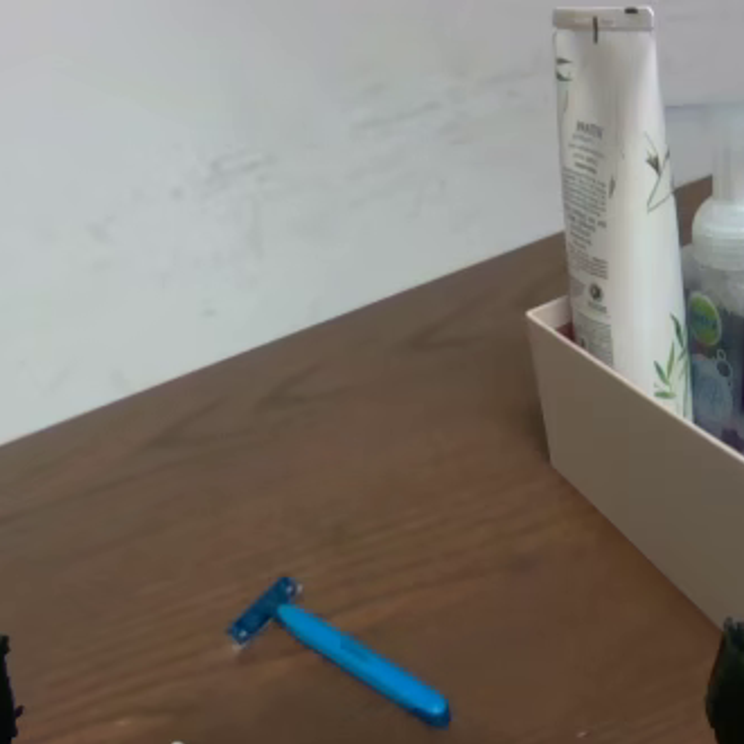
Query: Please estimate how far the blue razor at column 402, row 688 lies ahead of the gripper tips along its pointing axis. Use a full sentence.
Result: The forward offset of the blue razor at column 402, row 688 from the gripper's fingertips along the approach axis is 13.6 centimeters.
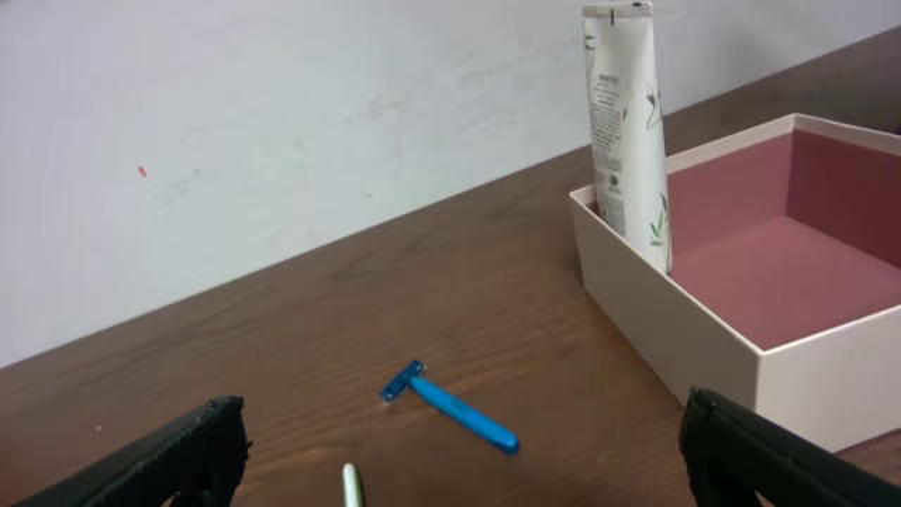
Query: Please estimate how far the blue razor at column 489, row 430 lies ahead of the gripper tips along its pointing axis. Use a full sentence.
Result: The forward offset of the blue razor at column 489, row 430 from the gripper's fingertips along the approach axis is 13.5 centimeters.
